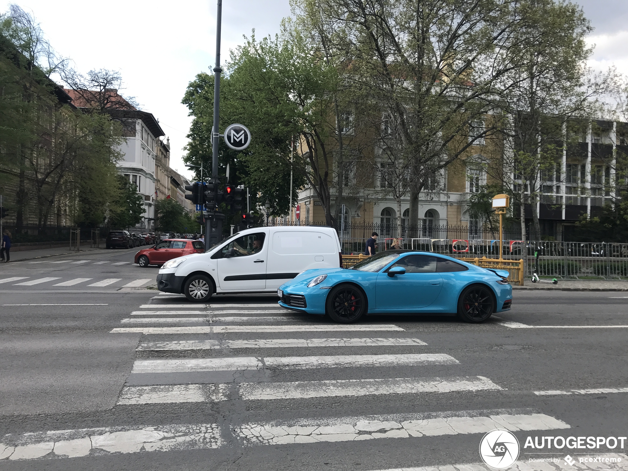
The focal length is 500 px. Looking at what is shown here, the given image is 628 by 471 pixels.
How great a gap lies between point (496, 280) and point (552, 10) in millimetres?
20658

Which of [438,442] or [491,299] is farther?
[491,299]

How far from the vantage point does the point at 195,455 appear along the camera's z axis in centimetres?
360

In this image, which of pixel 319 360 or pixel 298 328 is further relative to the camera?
pixel 298 328

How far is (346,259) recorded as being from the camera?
68.6 ft

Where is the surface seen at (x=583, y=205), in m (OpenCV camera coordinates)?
(27.81, -3.06, 51.69)

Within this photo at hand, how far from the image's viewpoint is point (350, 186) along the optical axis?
3897 cm

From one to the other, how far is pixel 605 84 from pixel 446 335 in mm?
25677

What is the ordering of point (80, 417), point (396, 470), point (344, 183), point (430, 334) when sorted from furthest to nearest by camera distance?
point (344, 183), point (430, 334), point (80, 417), point (396, 470)

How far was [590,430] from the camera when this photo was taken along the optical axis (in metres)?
4.25

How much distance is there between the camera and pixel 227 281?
39.2 feet

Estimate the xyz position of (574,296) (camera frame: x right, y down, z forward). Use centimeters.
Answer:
(870, 202, 1673)

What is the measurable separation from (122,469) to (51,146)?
4261 centimetres

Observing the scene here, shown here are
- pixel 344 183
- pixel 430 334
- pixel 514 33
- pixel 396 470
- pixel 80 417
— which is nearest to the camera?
pixel 396 470

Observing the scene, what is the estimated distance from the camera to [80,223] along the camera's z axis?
165ft

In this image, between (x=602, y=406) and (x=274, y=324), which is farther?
(x=274, y=324)

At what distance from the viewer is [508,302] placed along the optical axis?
981cm

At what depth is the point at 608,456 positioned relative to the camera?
378 centimetres

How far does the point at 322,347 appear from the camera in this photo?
7031 mm

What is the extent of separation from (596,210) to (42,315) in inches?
2113

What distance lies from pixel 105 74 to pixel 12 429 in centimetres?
4982

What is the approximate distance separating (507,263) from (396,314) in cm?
1178

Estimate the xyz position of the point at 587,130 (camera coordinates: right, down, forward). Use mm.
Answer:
(15615, -5989, 28656)
